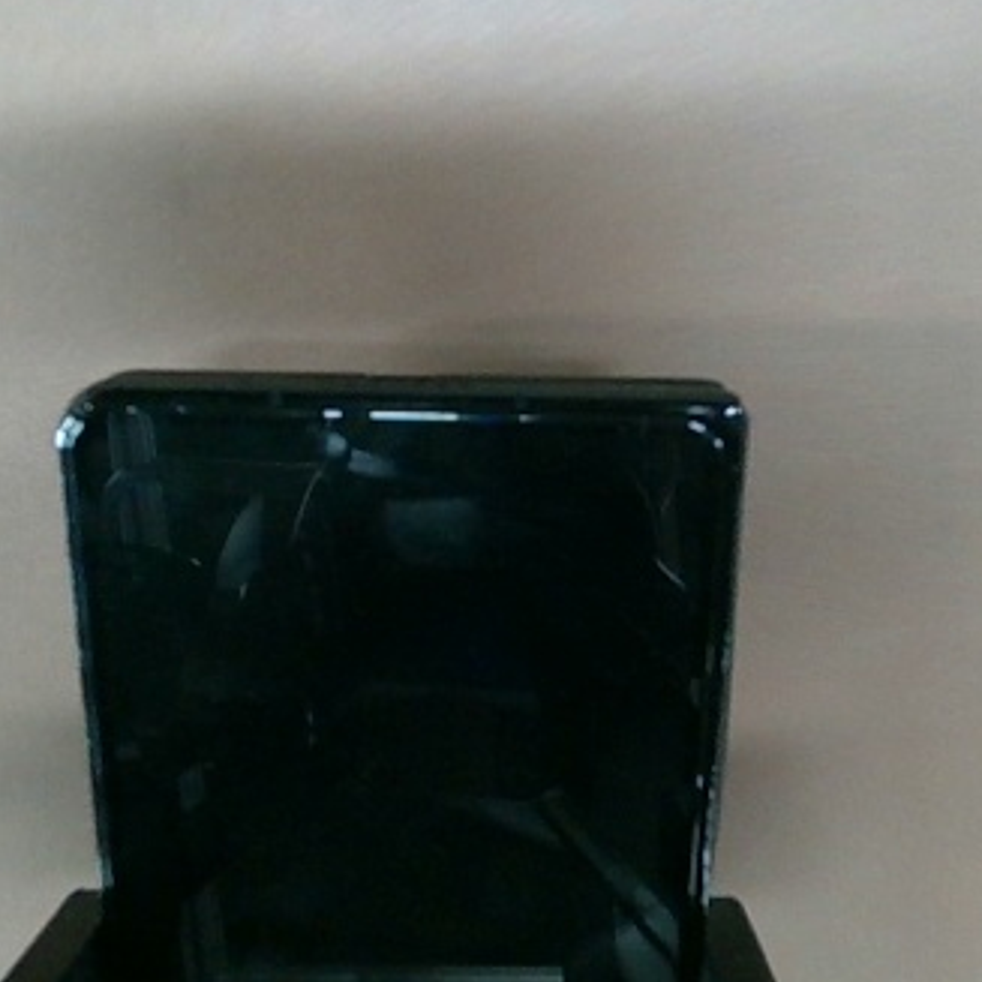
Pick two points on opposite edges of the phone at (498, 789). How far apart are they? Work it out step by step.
Real size ≈ 6.9 cm
Opposite edges: (97, 789), (716, 789)
Apparent size = 716 − 97 = 619 px
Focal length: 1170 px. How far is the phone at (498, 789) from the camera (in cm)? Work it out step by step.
Depth = focal length × real size / apparent size = 1170 × 6.9 / 619 = 13.0 cm
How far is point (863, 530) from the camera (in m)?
0.166
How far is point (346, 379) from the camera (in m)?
0.121
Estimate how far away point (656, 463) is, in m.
0.117
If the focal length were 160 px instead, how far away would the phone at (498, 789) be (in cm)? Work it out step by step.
Depth = focal length × real size / apparent size = 160 × 6.9 / 619 = 1.8 cm
